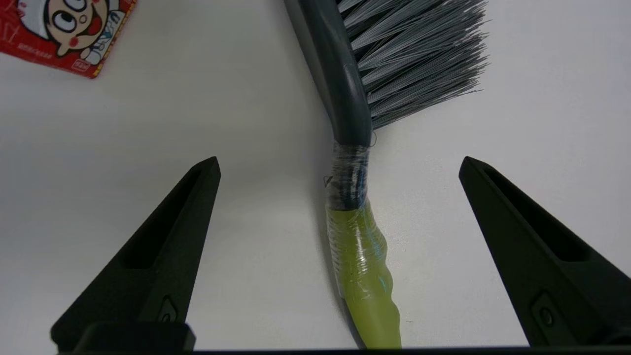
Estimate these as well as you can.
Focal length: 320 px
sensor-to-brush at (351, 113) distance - 5.4 inches
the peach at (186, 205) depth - no peach in view
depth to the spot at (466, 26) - 5.3 inches
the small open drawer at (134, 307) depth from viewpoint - no small open drawer visible
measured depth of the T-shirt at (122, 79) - T-shirt not visible
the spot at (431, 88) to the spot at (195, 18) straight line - 4.9 inches
